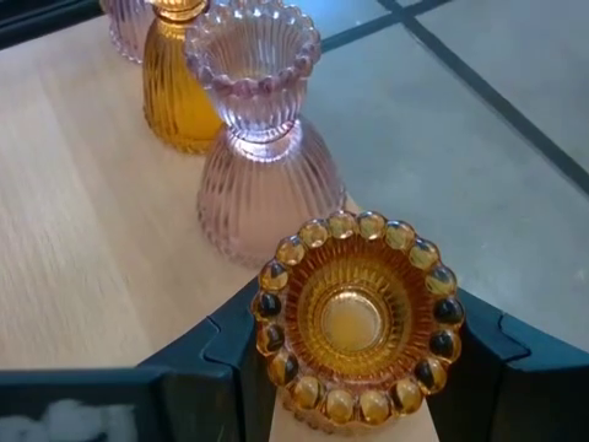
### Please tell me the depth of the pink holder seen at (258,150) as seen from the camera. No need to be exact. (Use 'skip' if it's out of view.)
About 139 millimetres.

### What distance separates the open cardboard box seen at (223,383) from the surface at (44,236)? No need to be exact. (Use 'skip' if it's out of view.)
skip

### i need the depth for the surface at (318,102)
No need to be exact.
About 1535 millimetres.

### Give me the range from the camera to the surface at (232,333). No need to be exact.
About 69 millimetres.

